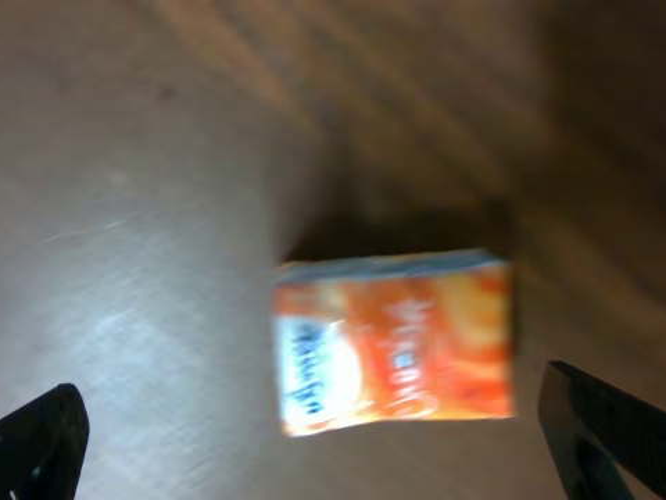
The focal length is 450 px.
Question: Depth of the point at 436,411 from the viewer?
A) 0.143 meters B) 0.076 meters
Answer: A)

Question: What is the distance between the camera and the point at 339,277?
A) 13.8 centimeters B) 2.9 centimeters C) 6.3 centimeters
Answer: A)

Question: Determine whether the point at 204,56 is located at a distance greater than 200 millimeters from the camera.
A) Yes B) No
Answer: B)

